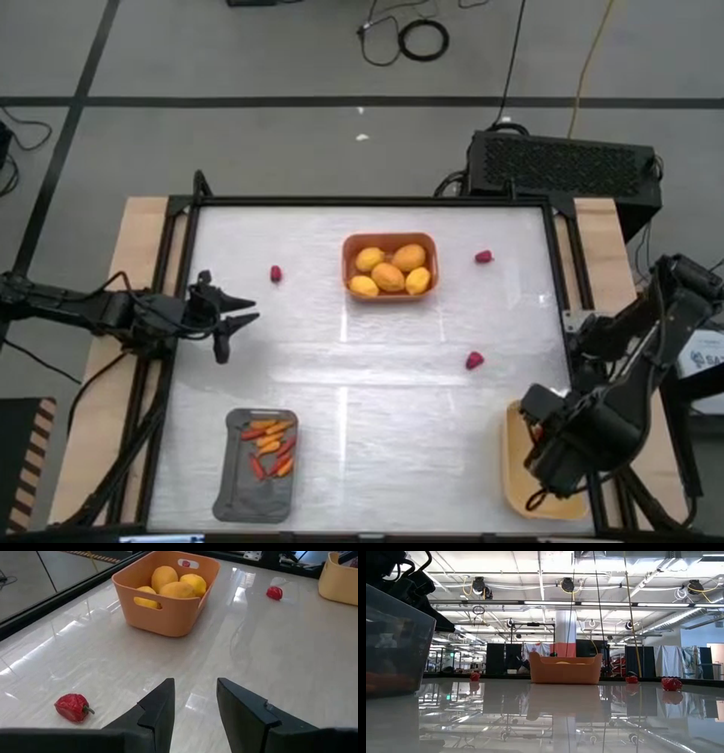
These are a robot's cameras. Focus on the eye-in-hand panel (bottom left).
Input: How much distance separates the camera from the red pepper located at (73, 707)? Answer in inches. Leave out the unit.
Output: 8.4
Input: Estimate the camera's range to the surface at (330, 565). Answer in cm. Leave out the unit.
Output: 46.9
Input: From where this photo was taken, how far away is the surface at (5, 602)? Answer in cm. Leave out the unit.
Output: 202.9
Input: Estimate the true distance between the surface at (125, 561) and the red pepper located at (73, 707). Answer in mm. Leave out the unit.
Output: 483
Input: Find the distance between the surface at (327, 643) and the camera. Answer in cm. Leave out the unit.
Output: 37.0
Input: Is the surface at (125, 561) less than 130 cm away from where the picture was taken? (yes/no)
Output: Yes
